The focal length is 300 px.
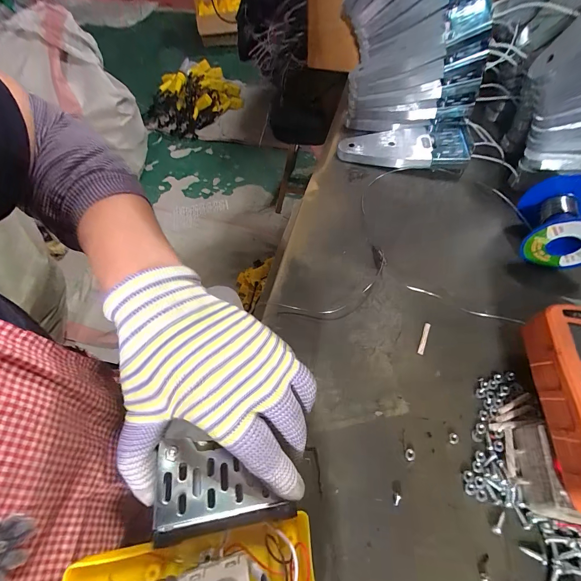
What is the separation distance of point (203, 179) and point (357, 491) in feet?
5.190

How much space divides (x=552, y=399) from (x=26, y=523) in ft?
1.007

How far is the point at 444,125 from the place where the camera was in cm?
40.2

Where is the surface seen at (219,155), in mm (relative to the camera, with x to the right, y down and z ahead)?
(-392, -747, 1668)

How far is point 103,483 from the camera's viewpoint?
0.661ft

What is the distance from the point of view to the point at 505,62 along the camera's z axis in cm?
36.1

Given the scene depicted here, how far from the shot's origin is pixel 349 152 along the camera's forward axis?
1.321ft

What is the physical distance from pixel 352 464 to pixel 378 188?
30.5 centimetres

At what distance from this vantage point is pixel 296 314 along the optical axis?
0.284 meters

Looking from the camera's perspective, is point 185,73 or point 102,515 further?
point 185,73

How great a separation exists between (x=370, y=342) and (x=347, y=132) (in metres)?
0.319

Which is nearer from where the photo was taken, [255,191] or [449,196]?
[449,196]

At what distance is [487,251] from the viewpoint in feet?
1.084

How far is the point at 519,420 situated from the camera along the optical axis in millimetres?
228

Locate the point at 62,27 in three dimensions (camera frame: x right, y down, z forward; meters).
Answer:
(-0.779, -0.898, 1.030)

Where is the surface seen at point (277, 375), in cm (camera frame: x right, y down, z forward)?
(-0.8, 5.1, 18.0)

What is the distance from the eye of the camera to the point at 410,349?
10.33 inches

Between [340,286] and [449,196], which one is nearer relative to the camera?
[340,286]

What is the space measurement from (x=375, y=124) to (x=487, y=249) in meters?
0.234

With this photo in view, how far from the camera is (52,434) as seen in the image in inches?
6.84

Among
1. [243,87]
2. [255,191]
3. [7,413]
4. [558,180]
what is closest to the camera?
[7,413]

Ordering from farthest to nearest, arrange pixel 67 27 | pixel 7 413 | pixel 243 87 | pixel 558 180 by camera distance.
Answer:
pixel 243 87 > pixel 67 27 > pixel 558 180 > pixel 7 413

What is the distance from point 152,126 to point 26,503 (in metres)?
2.006
